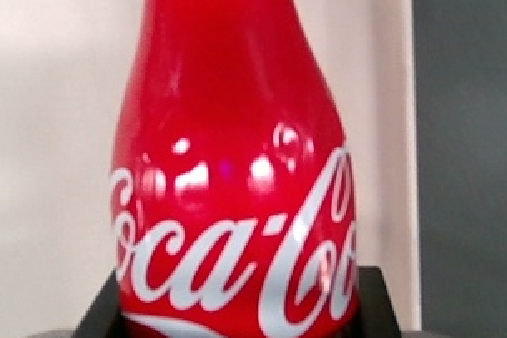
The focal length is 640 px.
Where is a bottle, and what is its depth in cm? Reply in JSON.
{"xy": [230, 175], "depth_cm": 11.2}
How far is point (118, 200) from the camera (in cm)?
12.2
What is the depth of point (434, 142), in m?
0.204
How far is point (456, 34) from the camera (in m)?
0.199
